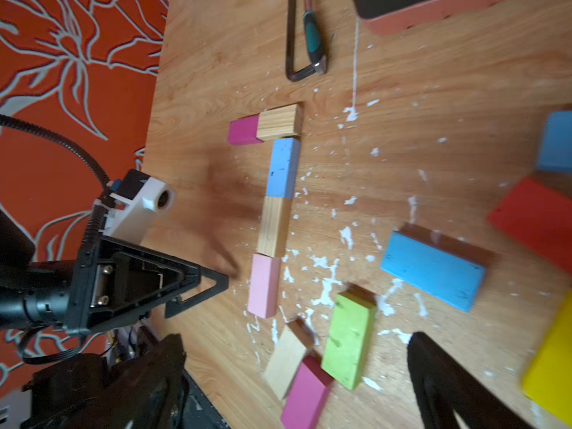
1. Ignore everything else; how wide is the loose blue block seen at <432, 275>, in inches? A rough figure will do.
Best guess: 1 in.
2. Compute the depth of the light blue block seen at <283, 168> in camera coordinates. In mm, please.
The depth is 259 mm.
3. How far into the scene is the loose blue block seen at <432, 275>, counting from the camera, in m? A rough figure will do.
Somewhere near 0.16 m.
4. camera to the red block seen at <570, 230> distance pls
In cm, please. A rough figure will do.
I'd estimate 12 cm.
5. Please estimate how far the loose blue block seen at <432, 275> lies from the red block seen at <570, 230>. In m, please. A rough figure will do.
0.07 m or so.
